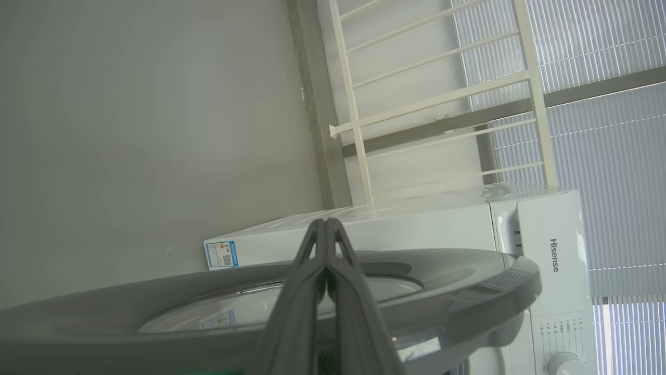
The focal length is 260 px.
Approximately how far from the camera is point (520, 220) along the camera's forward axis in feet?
1.312

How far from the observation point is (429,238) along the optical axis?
43.4cm

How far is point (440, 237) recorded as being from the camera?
1.411 feet
